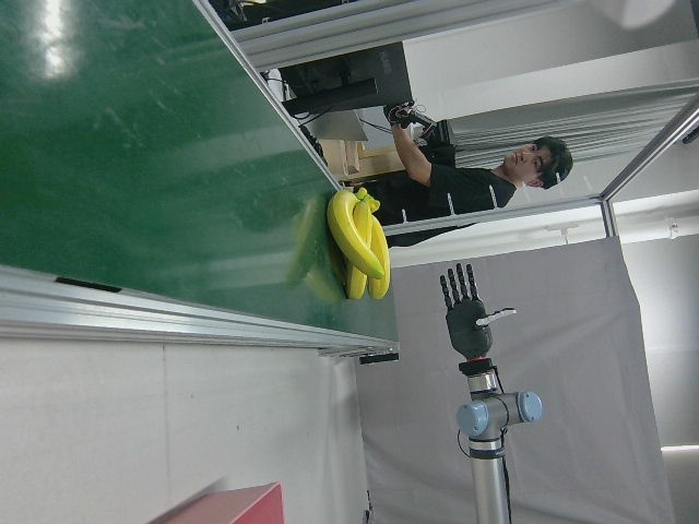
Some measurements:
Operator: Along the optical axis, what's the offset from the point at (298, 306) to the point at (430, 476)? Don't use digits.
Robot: one hundred ten centimetres
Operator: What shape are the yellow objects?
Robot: Long and curved
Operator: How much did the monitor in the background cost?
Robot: The photo can't tell us what the monitor cost.
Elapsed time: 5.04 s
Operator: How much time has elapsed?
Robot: The elapsed time is 5.04 s.
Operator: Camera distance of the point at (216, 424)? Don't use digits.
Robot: seventy-seven centimetres
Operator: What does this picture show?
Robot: A sideways view of a bunch of bananas on a green surface, with a robot arm with a black hand and a person in black nearby.
